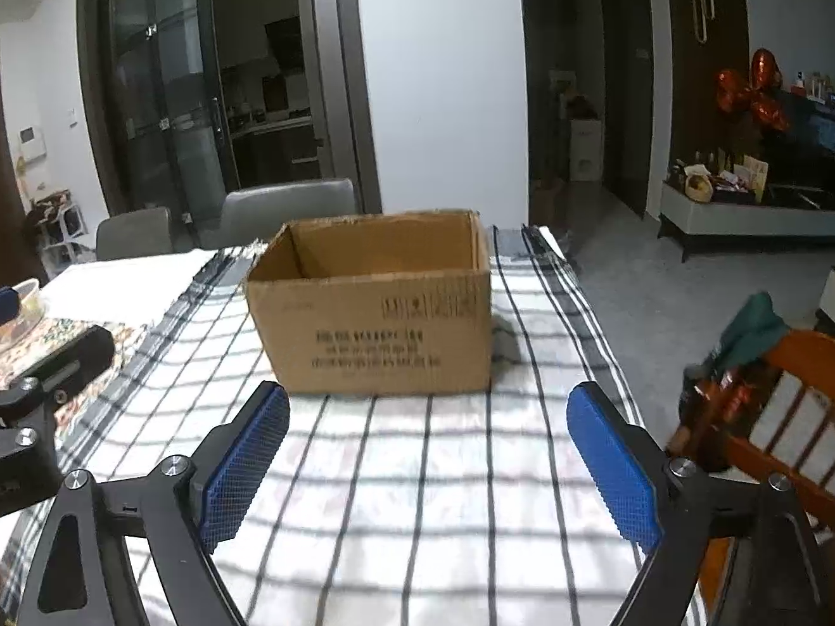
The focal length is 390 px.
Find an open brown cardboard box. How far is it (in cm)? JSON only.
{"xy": [372, 307], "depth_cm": 34.3}
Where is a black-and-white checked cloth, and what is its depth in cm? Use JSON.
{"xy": [410, 504], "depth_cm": 29.1}
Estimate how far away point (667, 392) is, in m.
1.211
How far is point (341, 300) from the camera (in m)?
0.340
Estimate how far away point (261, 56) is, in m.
3.086
